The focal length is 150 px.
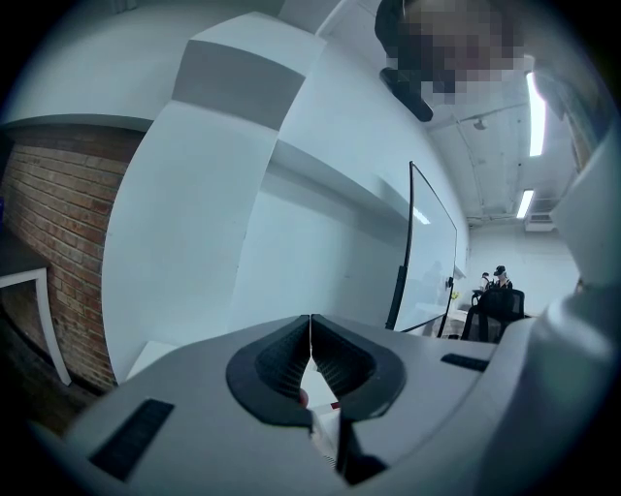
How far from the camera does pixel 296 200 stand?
63.6 centimetres

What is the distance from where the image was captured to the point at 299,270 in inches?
25.73

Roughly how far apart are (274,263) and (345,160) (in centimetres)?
54.5

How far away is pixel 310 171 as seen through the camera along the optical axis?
0.602 meters

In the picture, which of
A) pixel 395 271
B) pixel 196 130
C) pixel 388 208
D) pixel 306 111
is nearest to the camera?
pixel 196 130

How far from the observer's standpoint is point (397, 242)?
101.8 centimetres

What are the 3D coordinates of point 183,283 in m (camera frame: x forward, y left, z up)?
(0.301, 0.321, -0.098)

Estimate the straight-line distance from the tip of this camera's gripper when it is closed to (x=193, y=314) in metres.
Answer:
0.396

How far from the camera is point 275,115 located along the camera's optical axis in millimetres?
365

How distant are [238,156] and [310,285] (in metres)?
0.589

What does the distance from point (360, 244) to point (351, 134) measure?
596 mm

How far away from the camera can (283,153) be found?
1.664 feet

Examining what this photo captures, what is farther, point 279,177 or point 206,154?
point 279,177

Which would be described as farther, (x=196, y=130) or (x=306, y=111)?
(x=306, y=111)

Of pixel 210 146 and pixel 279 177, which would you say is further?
pixel 279 177

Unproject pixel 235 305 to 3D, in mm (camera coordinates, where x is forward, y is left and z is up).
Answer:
(529, 298, -244)

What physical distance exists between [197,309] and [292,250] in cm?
41.9

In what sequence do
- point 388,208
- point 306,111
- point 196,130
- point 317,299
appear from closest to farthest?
point 196,130, point 306,111, point 317,299, point 388,208

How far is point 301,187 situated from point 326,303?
1.943 ft

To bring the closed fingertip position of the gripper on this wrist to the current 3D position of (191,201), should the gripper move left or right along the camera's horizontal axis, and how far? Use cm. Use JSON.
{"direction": "left", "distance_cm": 30.9}

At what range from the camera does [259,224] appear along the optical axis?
0.568 metres

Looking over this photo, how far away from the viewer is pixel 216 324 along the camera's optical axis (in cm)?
33.6

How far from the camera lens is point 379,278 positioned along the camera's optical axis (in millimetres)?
927

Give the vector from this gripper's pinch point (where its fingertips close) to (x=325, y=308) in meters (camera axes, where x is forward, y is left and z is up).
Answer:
(0.618, -0.077, -0.278)

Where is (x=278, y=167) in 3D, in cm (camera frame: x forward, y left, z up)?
(59.1, 13.3, 34.6)

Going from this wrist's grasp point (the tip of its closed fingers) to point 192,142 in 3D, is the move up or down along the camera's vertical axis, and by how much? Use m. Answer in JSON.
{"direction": "up", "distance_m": 0.340}

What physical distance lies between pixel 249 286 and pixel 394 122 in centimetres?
150.1
